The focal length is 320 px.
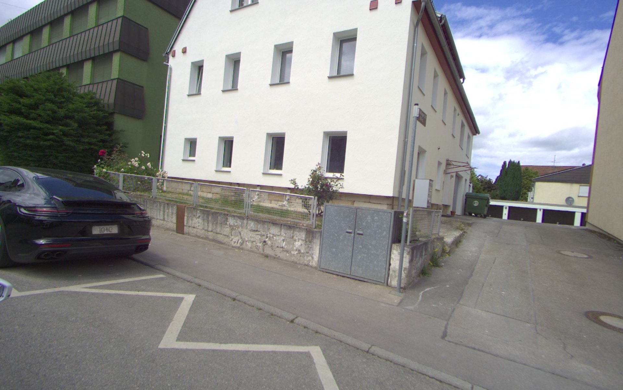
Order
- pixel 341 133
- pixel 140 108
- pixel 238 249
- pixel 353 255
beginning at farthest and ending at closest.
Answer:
pixel 140 108
pixel 341 133
pixel 238 249
pixel 353 255

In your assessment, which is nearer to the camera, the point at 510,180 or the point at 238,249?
the point at 238,249

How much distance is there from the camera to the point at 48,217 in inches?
164

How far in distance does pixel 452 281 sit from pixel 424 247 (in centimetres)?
80

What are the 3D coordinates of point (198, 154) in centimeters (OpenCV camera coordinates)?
(-432, -177, 1206)

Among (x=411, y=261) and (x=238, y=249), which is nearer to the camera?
(x=411, y=261)

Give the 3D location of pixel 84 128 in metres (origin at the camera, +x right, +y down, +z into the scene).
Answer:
(-10.09, -3.18, 14.14)

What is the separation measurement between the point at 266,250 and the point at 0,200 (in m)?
4.26

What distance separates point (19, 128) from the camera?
41.4 ft

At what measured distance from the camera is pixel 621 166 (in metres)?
10.7

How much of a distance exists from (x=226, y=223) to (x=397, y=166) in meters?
4.44

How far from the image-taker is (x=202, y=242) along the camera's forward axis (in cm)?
770

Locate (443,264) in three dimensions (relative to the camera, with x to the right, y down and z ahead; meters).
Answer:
(2.79, 1.24, 6.86)

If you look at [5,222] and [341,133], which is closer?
[5,222]

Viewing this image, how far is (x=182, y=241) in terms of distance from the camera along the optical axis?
755 centimetres

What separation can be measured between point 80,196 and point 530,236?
40.4 ft

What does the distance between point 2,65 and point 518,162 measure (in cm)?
5660

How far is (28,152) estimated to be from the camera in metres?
12.9

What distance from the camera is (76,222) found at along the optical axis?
435 cm

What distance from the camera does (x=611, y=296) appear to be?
18.8 ft

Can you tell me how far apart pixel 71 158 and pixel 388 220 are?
46.5 ft

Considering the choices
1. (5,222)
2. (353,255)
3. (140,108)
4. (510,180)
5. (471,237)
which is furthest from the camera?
(510,180)

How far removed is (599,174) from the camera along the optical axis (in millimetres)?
13461
